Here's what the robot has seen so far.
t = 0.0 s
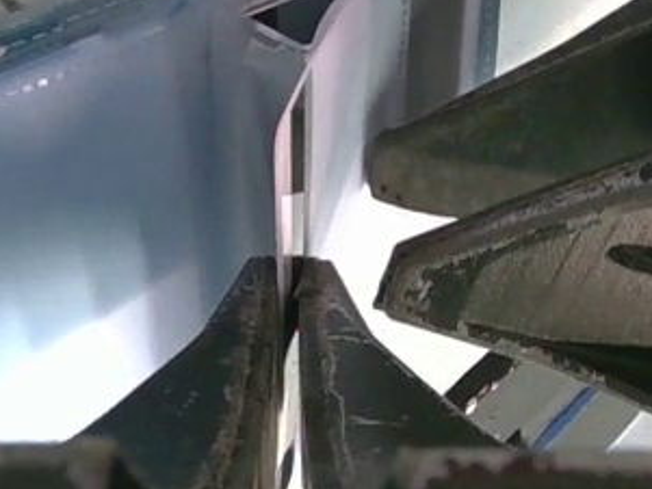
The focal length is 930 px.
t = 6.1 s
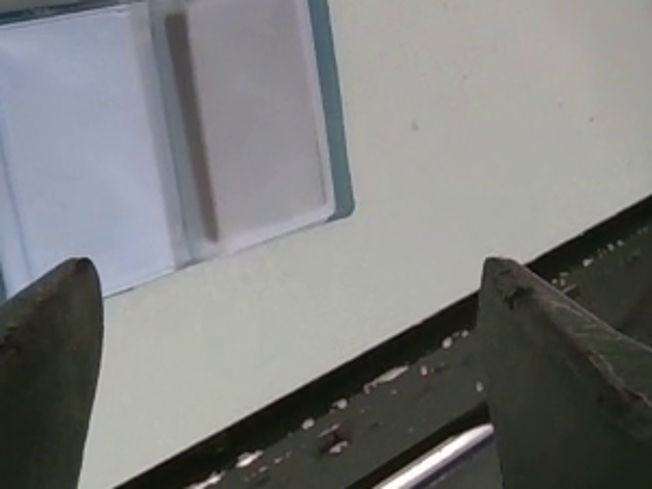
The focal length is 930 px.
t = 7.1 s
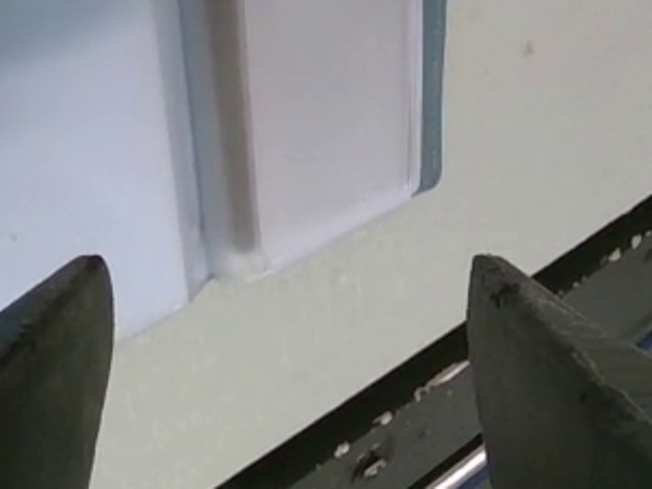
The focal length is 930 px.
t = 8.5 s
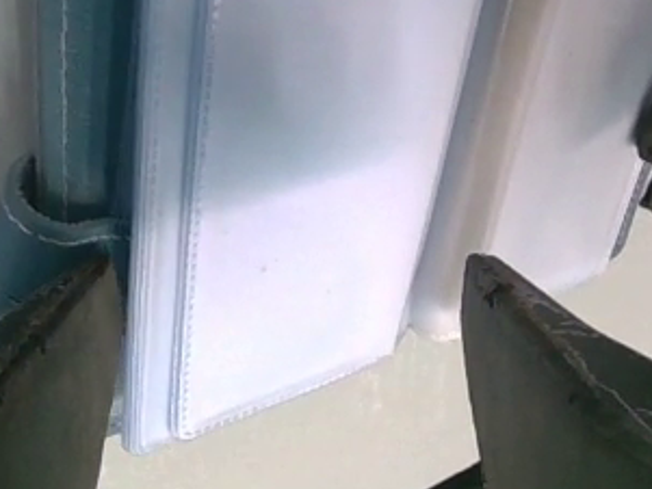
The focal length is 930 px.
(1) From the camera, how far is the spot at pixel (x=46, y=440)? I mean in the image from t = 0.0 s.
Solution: Depth: 0.161m.
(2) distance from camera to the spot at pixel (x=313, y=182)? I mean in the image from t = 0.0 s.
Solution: Somewhere near 0.159m.
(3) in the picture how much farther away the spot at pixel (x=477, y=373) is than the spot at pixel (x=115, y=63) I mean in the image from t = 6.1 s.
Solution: 0.147m, approximately.
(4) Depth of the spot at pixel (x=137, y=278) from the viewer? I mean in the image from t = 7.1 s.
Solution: Roughly 0.200m from the viewpoint.
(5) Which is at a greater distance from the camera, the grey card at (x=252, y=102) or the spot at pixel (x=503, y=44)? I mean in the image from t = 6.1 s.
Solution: My answer is the spot at pixel (x=503, y=44).
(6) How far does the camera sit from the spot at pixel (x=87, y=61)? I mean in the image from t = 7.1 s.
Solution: It's roughly 0.171m from the lens.
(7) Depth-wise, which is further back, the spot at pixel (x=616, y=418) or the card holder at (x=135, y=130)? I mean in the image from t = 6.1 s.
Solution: It's the card holder at (x=135, y=130).
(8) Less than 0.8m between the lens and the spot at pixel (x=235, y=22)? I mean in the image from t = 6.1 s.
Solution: yes
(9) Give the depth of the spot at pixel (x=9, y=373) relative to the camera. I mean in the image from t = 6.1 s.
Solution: The spot at pixel (x=9, y=373) sits about 0.101m away.
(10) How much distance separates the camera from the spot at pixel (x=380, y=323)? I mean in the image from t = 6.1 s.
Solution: Around 0.414m.
